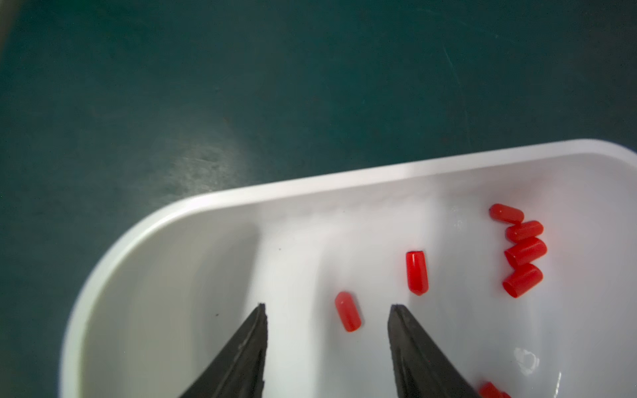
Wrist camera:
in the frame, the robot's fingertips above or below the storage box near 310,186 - Below.
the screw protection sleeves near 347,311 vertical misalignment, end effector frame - 4 cm down.
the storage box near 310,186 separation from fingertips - 5 cm.
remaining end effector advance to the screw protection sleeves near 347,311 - 3 cm.
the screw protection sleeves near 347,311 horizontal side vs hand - Right.
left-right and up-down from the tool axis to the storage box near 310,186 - 1 cm left and 5 cm up.
